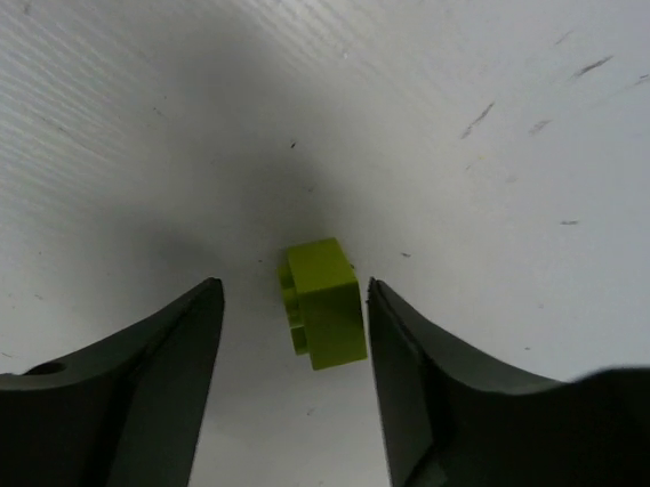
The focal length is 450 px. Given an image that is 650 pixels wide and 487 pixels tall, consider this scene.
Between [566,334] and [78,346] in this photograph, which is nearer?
[78,346]

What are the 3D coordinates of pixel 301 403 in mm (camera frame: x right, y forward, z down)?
(-10, 194, 69)

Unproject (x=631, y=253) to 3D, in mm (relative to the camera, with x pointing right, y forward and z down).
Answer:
(132, 194, 4)

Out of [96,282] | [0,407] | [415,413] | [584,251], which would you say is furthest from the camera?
[584,251]

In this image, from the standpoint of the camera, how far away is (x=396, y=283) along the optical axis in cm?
17.7

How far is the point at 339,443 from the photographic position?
210 millimetres

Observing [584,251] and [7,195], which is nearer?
[7,195]

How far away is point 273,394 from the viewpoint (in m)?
0.19

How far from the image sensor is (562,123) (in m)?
0.16

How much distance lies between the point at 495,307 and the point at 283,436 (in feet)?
0.36

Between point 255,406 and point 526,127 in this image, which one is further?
point 255,406

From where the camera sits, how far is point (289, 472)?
8.36 inches

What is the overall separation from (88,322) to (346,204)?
0.10 metres

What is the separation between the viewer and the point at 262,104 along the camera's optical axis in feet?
0.45

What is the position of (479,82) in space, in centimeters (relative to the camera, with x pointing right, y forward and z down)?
(5.1, 14.8, -5.3)

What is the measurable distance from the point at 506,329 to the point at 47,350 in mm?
186

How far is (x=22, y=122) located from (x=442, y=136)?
0.13 m

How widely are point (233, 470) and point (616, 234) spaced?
197 mm

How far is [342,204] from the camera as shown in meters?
0.16

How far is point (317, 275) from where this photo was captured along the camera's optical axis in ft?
0.47

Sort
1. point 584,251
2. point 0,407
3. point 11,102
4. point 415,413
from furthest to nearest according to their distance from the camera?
1. point 584,251
2. point 11,102
3. point 415,413
4. point 0,407

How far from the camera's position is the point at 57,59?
0.397 feet

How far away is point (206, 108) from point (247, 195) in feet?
0.10
